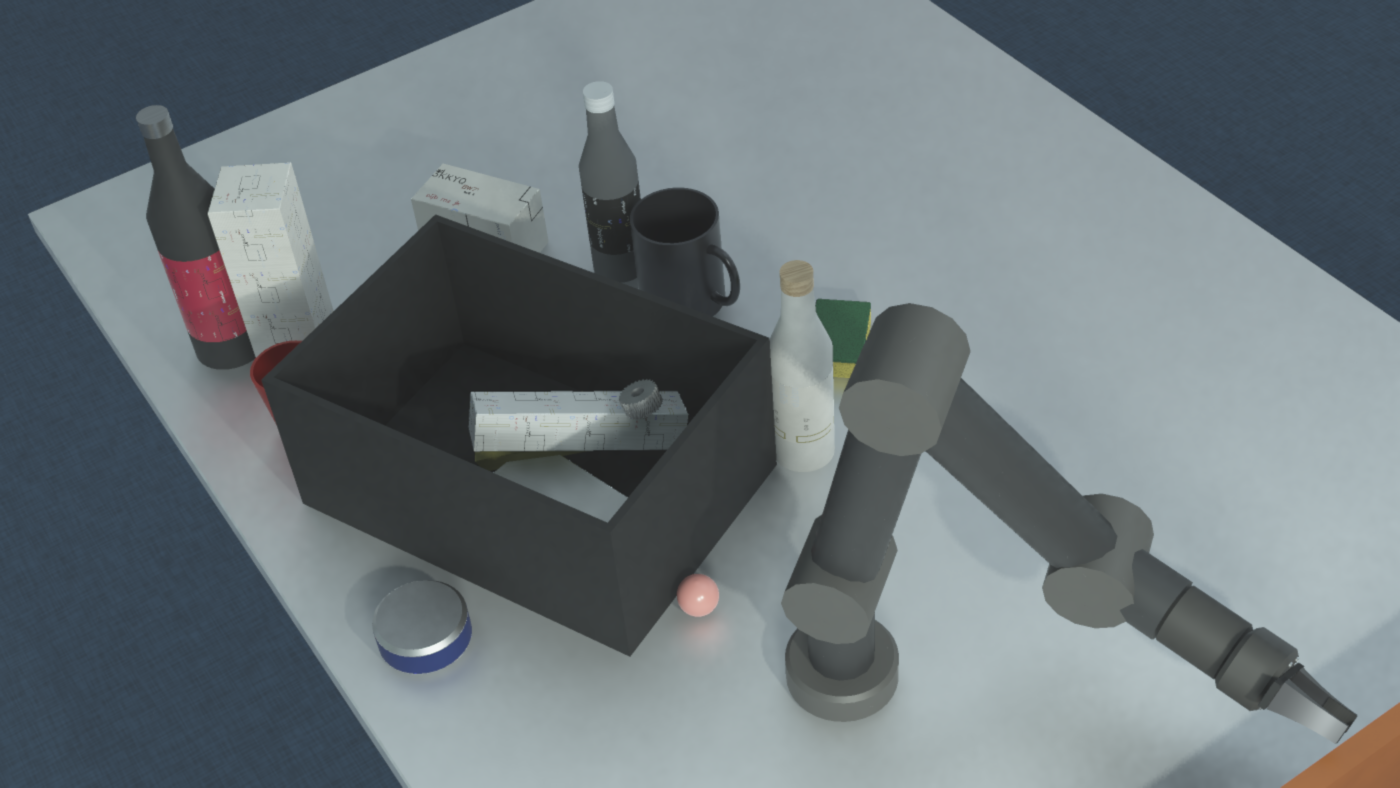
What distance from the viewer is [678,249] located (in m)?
1.85

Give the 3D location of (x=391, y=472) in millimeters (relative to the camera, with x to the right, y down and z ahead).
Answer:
(-275, 70, 1645)

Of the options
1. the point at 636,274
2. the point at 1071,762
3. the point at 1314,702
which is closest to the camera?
the point at 1314,702

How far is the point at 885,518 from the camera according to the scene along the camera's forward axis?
1.40m

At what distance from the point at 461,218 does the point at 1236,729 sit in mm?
947

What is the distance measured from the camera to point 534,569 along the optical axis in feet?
5.31

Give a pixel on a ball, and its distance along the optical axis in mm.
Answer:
[697, 595], 1629 mm

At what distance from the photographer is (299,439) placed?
1699 mm

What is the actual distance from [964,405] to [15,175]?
265.0 cm

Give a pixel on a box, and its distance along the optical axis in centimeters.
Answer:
(269, 253), 180.5 centimeters

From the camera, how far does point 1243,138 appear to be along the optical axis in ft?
10.83

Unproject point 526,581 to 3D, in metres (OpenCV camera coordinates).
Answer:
(-0.155, 0.167, 1.641)

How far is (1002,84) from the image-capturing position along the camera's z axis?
7.149 feet

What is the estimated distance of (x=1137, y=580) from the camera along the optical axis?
4.773 feet

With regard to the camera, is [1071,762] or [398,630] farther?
[398,630]

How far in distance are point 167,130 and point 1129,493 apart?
96.7 cm

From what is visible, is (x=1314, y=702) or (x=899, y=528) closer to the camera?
(x=1314, y=702)

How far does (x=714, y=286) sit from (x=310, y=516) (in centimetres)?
47.2

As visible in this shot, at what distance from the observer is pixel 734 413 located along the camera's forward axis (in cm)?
164.6
